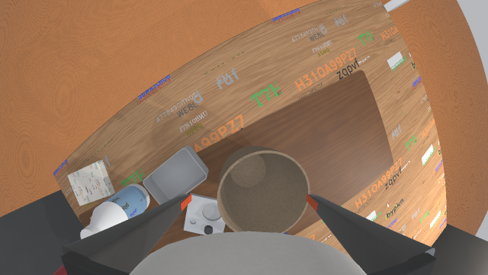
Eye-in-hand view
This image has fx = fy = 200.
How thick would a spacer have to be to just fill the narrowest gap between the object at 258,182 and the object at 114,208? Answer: about 0.137 m
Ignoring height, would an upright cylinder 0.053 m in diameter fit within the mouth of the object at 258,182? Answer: yes
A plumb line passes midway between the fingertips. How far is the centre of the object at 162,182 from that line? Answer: about 0.100 m
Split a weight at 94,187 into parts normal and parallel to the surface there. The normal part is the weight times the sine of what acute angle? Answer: about 90°
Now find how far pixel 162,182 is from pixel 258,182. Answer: about 0.169 m
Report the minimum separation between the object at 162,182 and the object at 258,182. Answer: about 0.024 m
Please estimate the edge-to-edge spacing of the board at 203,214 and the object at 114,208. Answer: about 0.072 m
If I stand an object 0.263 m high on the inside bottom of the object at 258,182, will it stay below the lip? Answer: no
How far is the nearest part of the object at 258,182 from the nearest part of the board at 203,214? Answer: about 0.031 m
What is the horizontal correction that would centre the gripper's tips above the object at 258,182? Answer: about 0.025 m
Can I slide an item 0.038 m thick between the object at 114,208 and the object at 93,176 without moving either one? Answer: no
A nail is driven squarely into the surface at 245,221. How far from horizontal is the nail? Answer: about 2°
